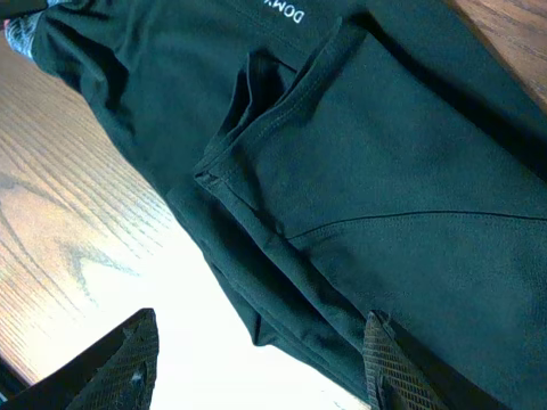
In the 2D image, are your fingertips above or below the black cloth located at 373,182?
below

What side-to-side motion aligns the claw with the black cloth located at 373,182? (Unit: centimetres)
6.2 centimeters right

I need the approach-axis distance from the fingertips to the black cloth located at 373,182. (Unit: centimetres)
12.5 centimeters

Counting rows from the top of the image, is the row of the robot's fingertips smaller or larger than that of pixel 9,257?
larger

